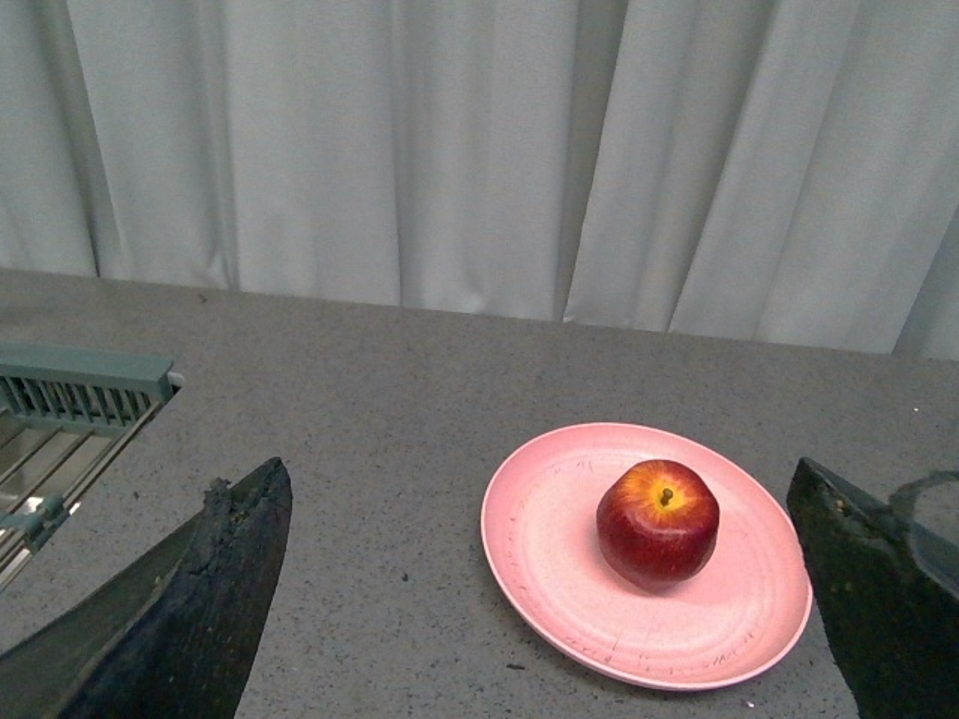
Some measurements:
Seen from the wrist camera, if a straight sideways move brings the gripper against the apple, which side of the apple, right or left, gets touched?
Options: right | left
left
Which side should I shove the apple from, right or left, so it slides out of the frame across the closer side edge?
Options: left | right
left
